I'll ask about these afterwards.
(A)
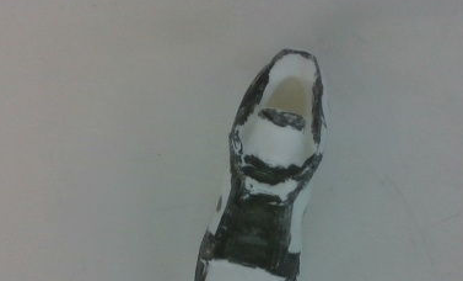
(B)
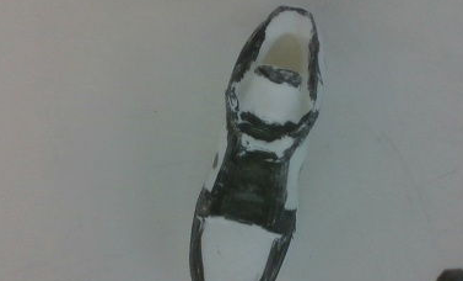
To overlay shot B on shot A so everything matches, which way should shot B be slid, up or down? down
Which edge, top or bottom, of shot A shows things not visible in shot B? top
